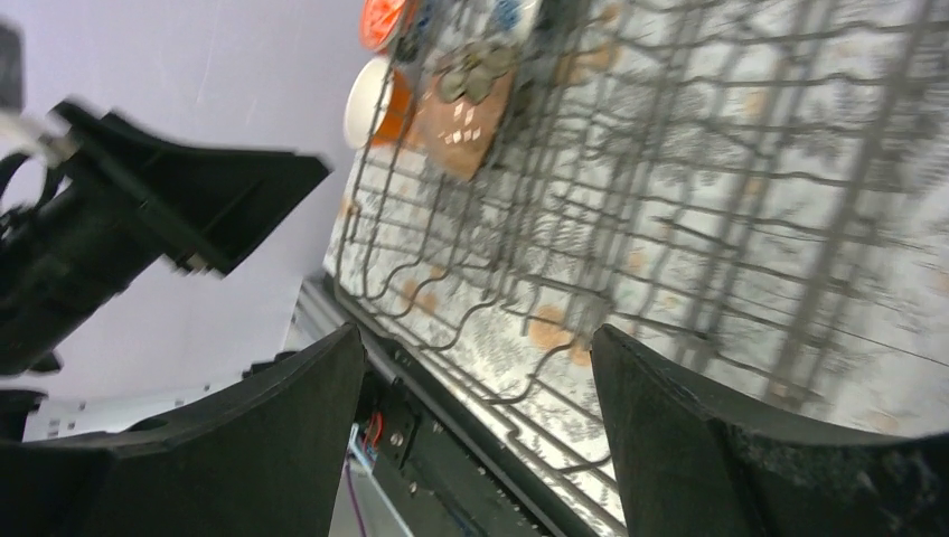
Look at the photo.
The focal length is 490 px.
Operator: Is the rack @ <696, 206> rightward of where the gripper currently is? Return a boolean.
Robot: true
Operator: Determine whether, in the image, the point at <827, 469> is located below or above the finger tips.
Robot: In the image, the point at <827, 469> is below the finger tips.
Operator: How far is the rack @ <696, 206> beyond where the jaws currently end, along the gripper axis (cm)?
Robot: That'd be 17.0 cm.
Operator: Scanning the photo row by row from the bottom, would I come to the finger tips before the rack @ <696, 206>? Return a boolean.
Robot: True.
